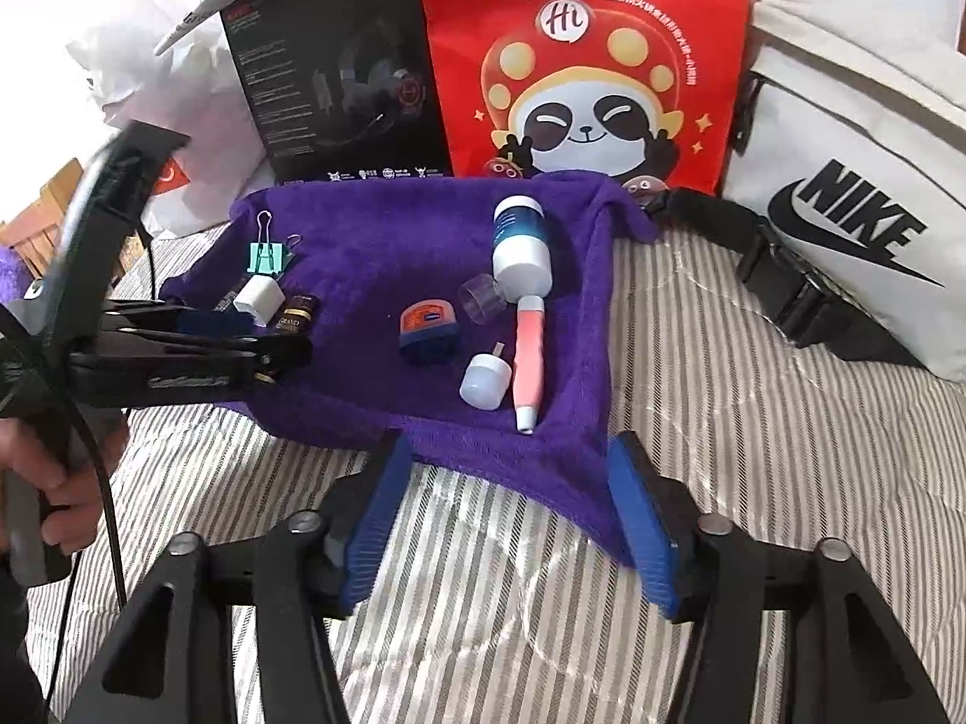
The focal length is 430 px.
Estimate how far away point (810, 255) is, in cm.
25.6
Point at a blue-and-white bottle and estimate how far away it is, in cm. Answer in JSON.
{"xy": [521, 249], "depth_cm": 25.7}
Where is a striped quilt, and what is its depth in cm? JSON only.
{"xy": [782, 449], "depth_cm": 19.5}
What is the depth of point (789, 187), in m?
0.251
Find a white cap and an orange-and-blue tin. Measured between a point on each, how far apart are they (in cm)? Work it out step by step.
White cap: at (486, 382), depth: about 21.8 cm
Orange-and-blue tin: at (430, 329), depth: about 24.2 cm
Gap across the image: about 4.3 cm
Depth gap = 24.2 - 21.8 = 2.4 cm
Straight-line distance = sqrt(gap across the image^2 + depth gap^2) = sqrt(4.3^2 + 2.4^2) = 4.9 cm
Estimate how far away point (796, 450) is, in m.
0.193
